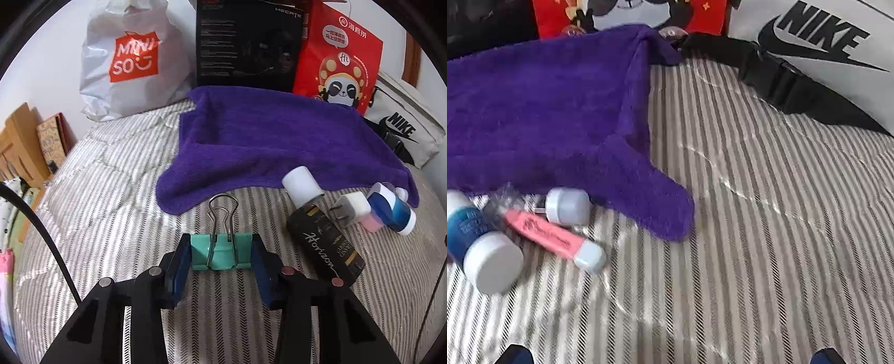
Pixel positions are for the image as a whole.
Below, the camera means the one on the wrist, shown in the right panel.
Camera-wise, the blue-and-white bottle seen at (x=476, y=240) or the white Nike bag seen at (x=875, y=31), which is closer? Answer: The blue-and-white bottle.
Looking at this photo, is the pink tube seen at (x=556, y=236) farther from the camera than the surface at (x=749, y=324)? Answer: Yes.
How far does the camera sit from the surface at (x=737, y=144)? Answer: 26.0 cm.
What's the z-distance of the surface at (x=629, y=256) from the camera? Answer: 18.8 cm.
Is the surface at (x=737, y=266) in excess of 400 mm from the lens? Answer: No.
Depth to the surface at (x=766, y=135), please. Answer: 27.1 cm.
